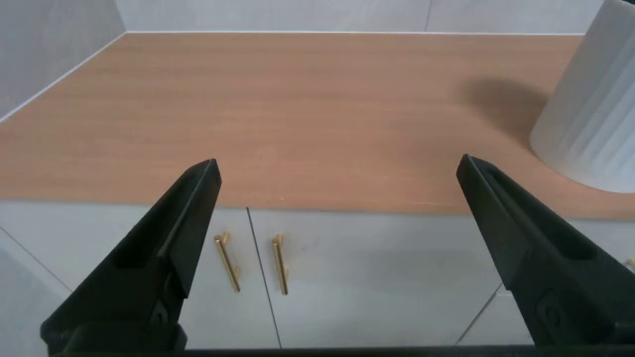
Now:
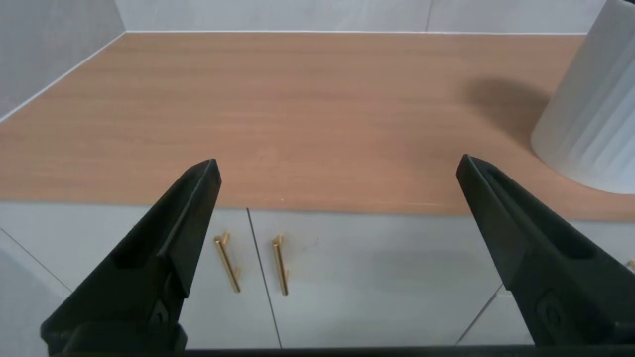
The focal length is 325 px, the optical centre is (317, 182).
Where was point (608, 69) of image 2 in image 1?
[606, 69]
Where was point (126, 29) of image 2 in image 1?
[127, 29]
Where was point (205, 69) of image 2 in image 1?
[206, 69]
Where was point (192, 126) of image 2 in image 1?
[193, 126]
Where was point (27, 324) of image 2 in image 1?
[25, 324]
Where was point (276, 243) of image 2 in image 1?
[276, 242]
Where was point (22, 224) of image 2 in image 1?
[22, 223]
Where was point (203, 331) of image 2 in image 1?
[203, 332]
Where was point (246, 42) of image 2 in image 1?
[246, 42]
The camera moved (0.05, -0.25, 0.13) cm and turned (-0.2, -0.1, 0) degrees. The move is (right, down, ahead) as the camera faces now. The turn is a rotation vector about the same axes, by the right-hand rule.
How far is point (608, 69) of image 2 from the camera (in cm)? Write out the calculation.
Same point in image 1: (606, 69)
Lens distortion: small
With the camera's turn undone = (606, 69) rotated by (0.2, 0.1, 0) degrees = (607, 68)
Disparity in x = 607 - 608 = -1 px, too small to triangulate
Estimated depth ≈ 35.1 cm
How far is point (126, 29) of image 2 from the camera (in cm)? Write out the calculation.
Same point in image 1: (127, 29)
Lens distortion: small
With the camera's turn undone = (127, 29) rotated by (0.2, 0.1, 0) degrees = (127, 28)
Disparity in x = 127 - 126 = 1 px, too small to triangulate
Estimated depth ≈ 84.3 cm
